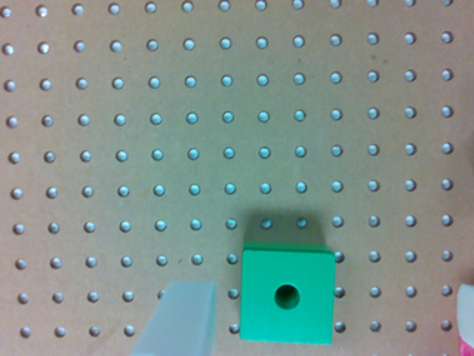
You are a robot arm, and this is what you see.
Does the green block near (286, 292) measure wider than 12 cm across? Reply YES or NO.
NO
